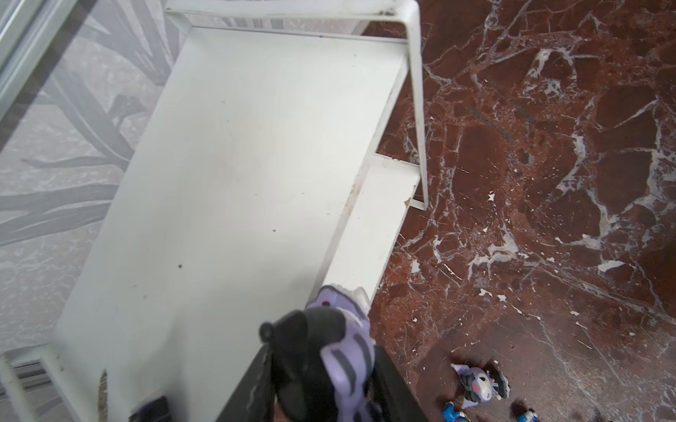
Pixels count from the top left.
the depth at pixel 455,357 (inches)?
~15.6 inches
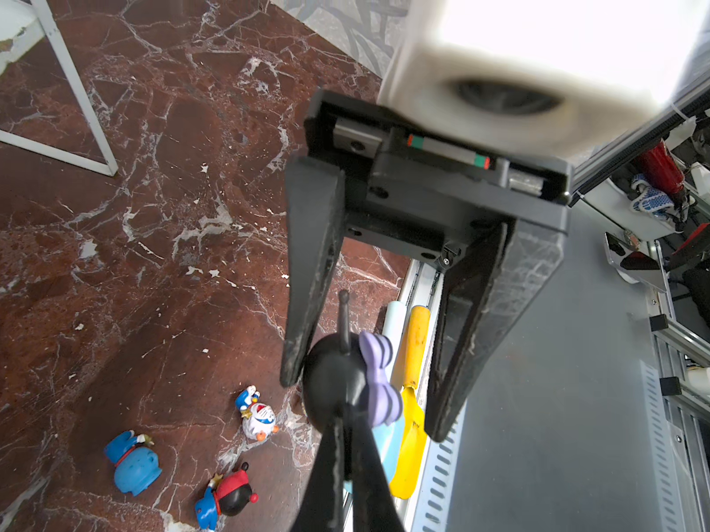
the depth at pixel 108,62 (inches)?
~16.1 inches
